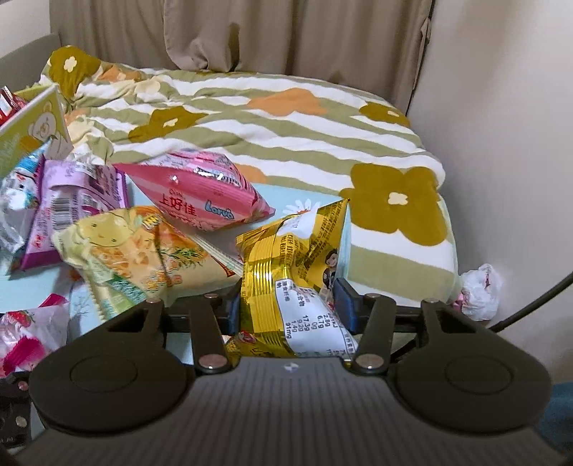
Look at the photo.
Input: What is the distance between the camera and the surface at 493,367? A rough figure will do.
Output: 4 centimetres.
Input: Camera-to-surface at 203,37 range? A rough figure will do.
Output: 102 centimetres.
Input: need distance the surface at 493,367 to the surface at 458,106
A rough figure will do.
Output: 104 centimetres.
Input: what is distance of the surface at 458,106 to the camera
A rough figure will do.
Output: 78 centimetres.
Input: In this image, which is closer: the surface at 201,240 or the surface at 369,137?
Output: The surface at 201,240.
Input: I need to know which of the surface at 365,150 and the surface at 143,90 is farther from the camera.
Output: The surface at 143,90.
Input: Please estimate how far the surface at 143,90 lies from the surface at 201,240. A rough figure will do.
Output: 98 centimetres.
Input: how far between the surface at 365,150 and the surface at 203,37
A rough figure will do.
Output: 99 centimetres.
